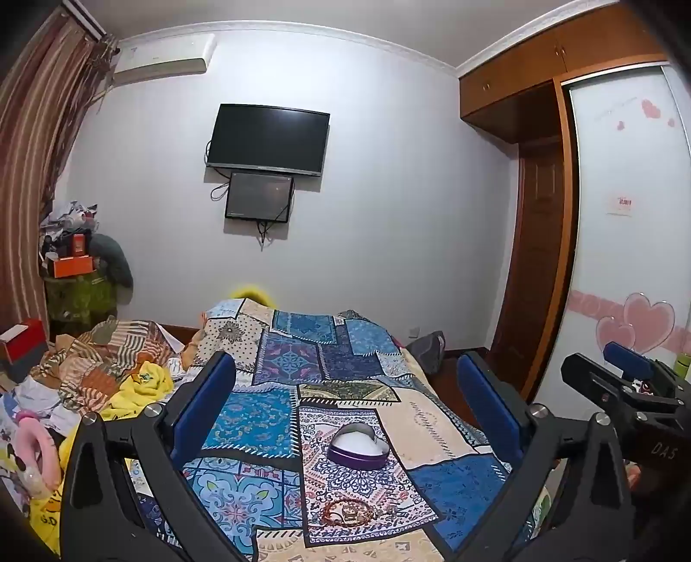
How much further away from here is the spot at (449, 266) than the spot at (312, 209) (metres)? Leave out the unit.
0.33

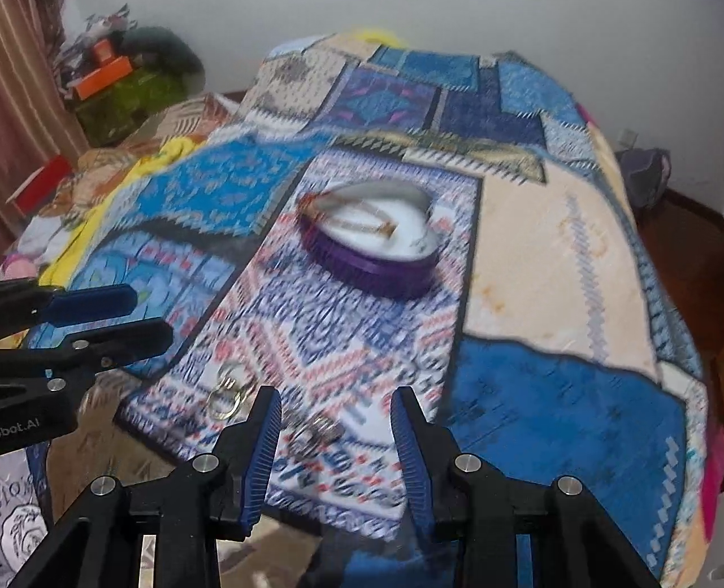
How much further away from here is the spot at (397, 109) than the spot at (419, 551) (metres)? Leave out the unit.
0.45

